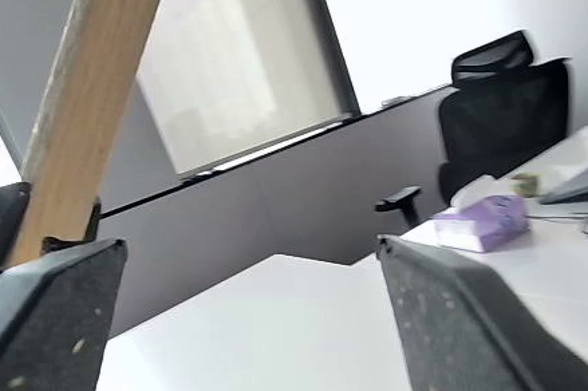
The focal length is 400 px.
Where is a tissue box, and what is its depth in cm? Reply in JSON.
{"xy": [492, 221], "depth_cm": 67.1}
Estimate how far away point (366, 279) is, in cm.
71.3
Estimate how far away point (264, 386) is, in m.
0.515
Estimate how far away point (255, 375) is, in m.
0.545
